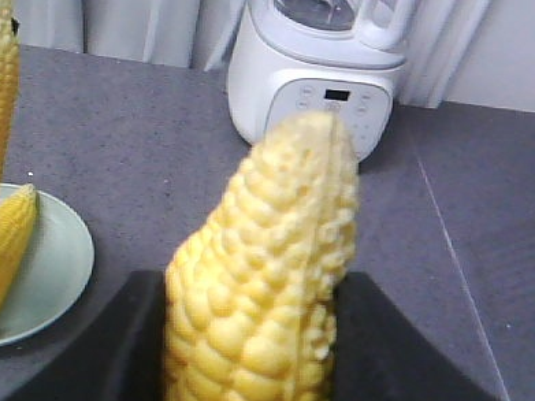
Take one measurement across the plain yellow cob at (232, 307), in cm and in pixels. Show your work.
True size ≈ 2.7 cm
Edge pixels: (169, 299), (334, 320)
Size in pixels = √((334 − 169)² + (320 − 299)²) = 166 px
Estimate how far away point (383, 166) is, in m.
0.893
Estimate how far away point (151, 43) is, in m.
0.962
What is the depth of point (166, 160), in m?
0.822
